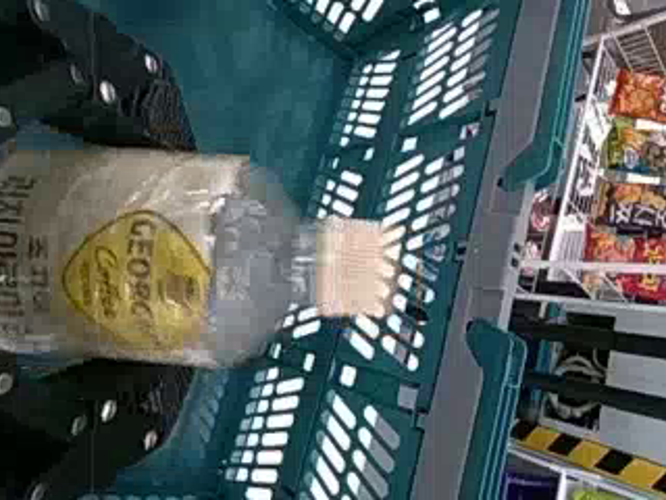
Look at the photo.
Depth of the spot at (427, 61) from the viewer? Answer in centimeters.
around 34.7 centimeters
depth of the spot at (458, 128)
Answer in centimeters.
around 30.0 centimeters
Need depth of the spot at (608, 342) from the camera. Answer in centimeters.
around 107.7 centimeters
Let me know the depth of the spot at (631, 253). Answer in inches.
around 42.1 inches
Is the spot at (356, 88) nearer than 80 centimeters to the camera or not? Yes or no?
yes
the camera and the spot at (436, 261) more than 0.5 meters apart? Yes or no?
no
